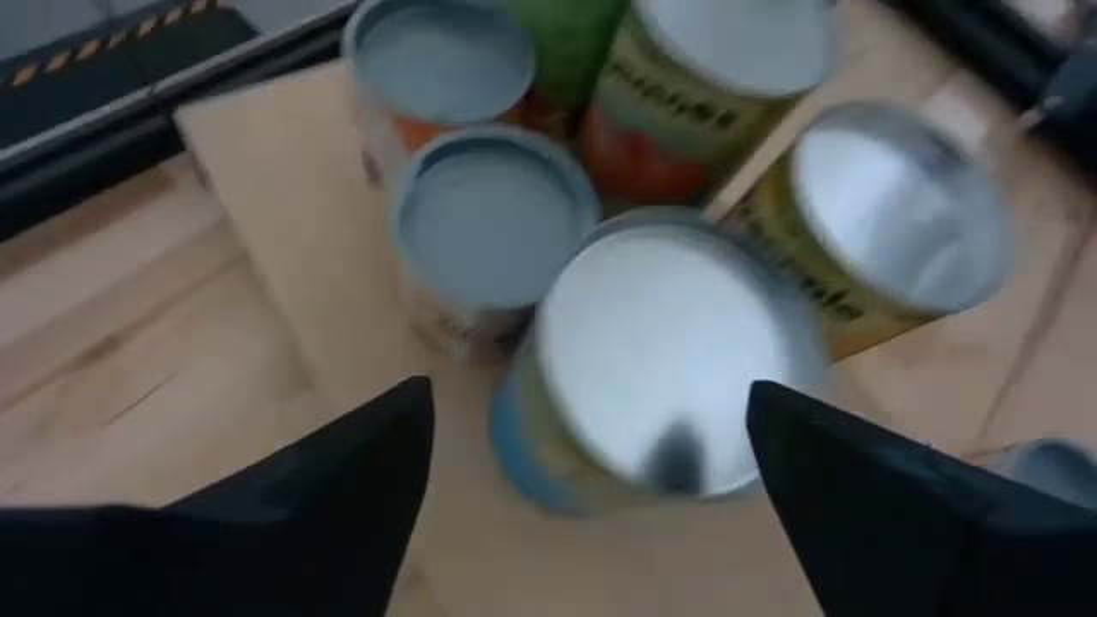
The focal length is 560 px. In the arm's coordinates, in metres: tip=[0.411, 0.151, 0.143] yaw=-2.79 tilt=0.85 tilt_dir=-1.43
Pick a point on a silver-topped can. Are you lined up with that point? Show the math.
Silver-topped can: pixel (875, 208)
Where the gripper would land if it went straight down: (600, 414)
Gap right in the picture ≈ 0.079 m
Gap up in the picture ≈ 0.061 m
Picture right, in the arm's axes = (cos(yaw), sin(yaw)) = (cos(-2.79), sin(-2.79)) = (-0.939, -0.344)
Picture up, in the arm's axes = (-sin(yaw), cos(yaw)) = (0.344, -0.939)
Move = gap right · picture right + gap up · picture up = 0.079 · (-0.939, -0.344) + 0.061 · (0.344, -0.939) = (-0.053, -0.084) m
Goal = tip + move = (0.411, 0.151) + (-0.053, -0.084) = (0.358, 0.067) m
Distance to move = √((-0.053)² + (-0.084)²) = 0.099 m
Lined up (within 0.02 m)? 0.099 ≥ 0.02, so no
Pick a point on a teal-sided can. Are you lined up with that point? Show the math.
Teal-sided can: pixel (672, 323)
Where the gripper would land if it went straight down: (600, 414)
Gap right in the picture ≈ 0.017 m
Gap up in the picture ≈ 0.021 m
Picture right, in the arm's axes = (cos(yaw), sin(yaw)) = (cos(-2.79), sin(-2.79)) = (-0.939, -0.344)
Picture up, in the arm's axes = (-sin(yaw), cos(yaw)) = (0.344, -0.939)
Move = gap right · picture right + gap up · picture up = 0.017 · (-0.939, -0.344) + 0.021 · (0.344, -0.939) = (-0.009, -0.026) m
Goal = tip + move = (0.411, 0.151) + (-0.009, -0.026) = (0.402, 0.125) m
Distance to move = √((-0.009)² + (-0.026)²) = 0.028 m
Lined up (within 0.02 m)? 0.028 ≥ 0.02, so no
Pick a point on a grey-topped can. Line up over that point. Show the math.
Grey-topped can: pixel (497, 208)
Where the gripper would land if it went straight down: (600, 414)
Gap right in the picture ≈ -0.019 m
Gap up in the picture ≈ 0.077 m
Picture right, in the arm's axes = (cos(yaw), sin(yaw)) = (cos(-2.79), sin(-2.79)) = (-0.939, -0.344)
Picture up, in the arm's axes = (-sin(yaw), cos(yaw)) = (0.344, -0.939)
Move = gap right · picture right + gap up · picture up = -0.019 · (-0.939, -0.344) + 0.077 · (0.344, -0.939) = (0.044, -0.066) m
Goal = tip + move = (0.411, 0.151) + (0.044, -0.066) = (0.455, 0.085) m
Distance to move = √(0.044² + (-0.066)²) = 0.079 m
Already lined up (within 0.02 m)? 0.079 ≥ 0.02, so no
